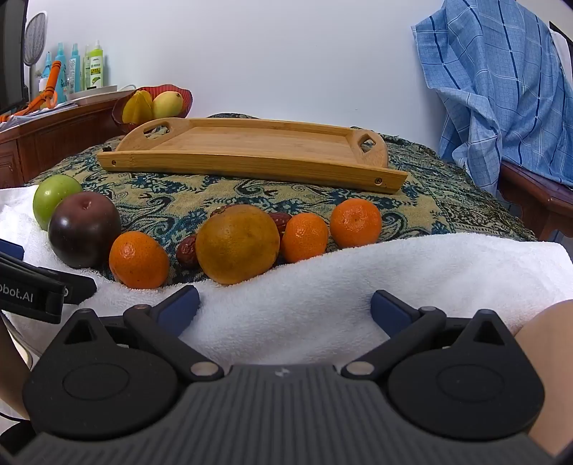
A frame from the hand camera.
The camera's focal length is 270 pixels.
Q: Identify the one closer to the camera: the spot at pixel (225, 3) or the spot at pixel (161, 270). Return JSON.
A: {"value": "spot at pixel (161, 270)"}
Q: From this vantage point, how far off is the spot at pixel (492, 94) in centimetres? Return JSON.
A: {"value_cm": 48.2}
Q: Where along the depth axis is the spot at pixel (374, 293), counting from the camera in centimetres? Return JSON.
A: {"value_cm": 14.0}
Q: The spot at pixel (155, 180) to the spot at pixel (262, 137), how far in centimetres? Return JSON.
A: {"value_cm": 20.5}
